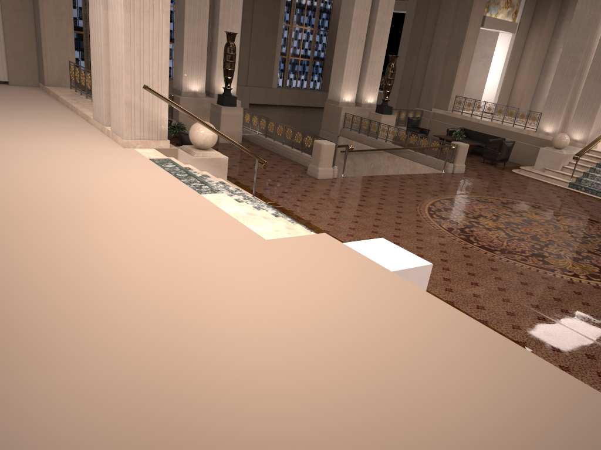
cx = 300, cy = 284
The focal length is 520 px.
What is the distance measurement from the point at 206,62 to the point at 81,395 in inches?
575

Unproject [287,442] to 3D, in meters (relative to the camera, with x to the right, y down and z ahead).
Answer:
(-0.07, 0.82, 2.66)

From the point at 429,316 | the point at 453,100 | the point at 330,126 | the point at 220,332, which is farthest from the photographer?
the point at 453,100

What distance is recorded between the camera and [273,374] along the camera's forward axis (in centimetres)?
318

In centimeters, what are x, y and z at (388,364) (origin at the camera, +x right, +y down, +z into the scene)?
(59, 54, 346)

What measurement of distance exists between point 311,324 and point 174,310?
3.27 ft

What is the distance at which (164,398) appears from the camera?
284cm

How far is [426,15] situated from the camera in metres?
20.3

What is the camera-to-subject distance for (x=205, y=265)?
450 centimetres

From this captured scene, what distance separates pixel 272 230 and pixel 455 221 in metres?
5.91

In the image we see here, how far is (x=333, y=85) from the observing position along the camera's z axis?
18061 millimetres

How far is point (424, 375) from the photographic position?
3394 mm

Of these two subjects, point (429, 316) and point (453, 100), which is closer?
point (429, 316)

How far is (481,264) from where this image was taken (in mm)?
8245

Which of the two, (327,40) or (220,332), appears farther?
(327,40)

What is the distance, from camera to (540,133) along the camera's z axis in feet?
56.1

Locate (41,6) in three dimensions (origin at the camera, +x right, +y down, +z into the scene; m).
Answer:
(-5.71, -6.14, 11.43)

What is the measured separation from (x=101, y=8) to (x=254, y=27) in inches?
612

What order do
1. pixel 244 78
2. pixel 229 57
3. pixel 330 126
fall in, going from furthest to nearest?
pixel 244 78
pixel 330 126
pixel 229 57

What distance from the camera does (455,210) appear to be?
1107cm

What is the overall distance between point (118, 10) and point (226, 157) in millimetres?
2734

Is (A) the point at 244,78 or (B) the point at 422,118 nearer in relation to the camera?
(B) the point at 422,118

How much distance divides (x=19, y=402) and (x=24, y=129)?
7.09 m
